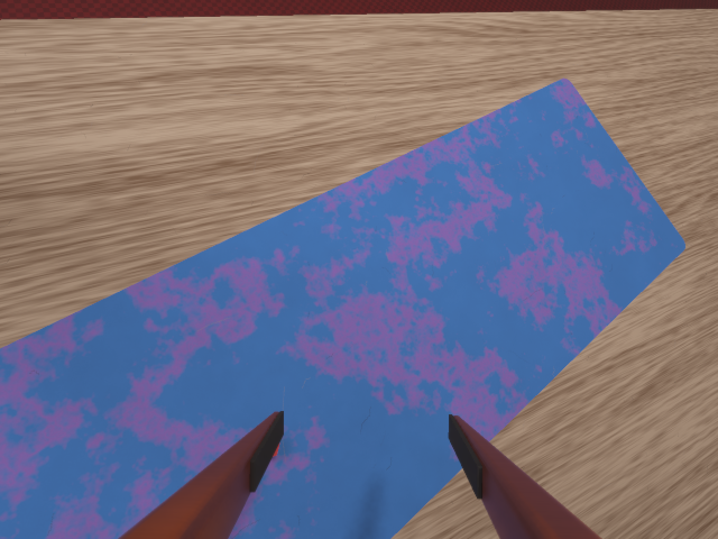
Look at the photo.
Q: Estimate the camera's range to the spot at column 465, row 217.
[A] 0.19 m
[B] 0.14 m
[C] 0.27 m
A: [C] 0.27 m
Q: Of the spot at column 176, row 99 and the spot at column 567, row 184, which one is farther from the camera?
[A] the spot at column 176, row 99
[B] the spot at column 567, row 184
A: [B] the spot at column 567, row 184
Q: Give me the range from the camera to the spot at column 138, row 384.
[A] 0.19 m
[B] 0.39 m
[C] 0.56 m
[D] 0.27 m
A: [A] 0.19 m
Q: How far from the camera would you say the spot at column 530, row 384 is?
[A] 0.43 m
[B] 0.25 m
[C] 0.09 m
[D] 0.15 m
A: [B] 0.25 m
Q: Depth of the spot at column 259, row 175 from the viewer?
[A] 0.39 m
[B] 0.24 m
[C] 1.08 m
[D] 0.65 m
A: [B] 0.24 m
